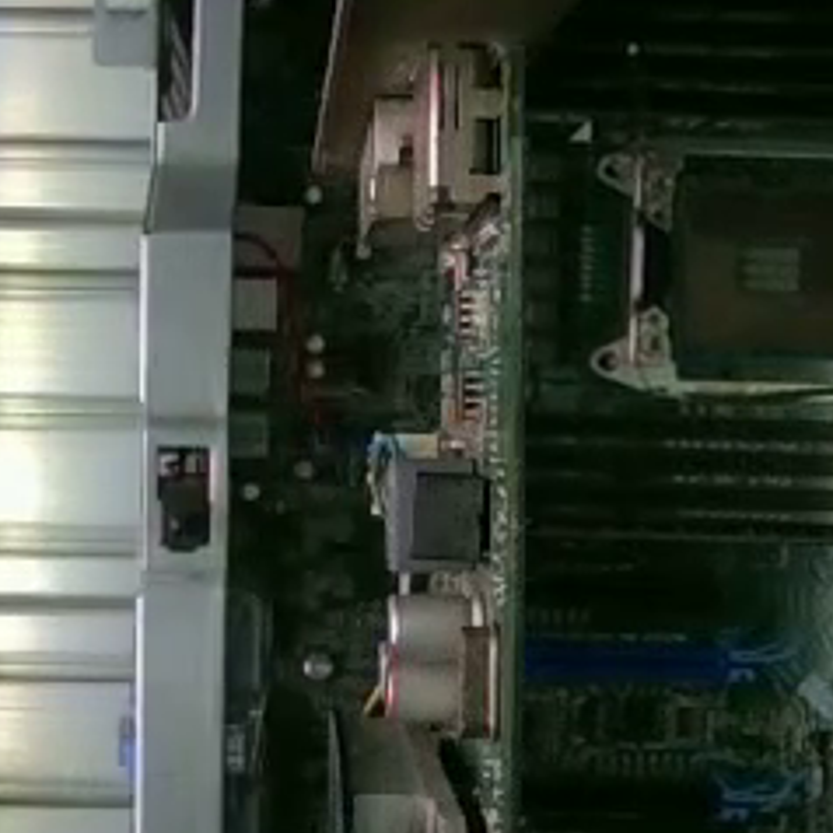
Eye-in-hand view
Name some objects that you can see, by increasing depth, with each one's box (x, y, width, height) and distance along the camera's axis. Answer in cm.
blue plastic part: [714, 766, 94, 56]; 40.9 cm
blue plastic part: [525, 637, 266, 49]; 41.0 cm

